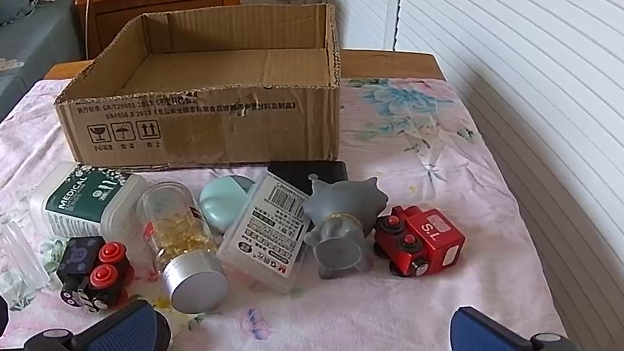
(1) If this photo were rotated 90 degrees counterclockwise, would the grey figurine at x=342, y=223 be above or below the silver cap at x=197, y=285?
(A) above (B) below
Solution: A
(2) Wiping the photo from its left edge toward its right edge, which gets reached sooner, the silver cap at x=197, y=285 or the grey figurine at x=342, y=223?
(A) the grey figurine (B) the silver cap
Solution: B
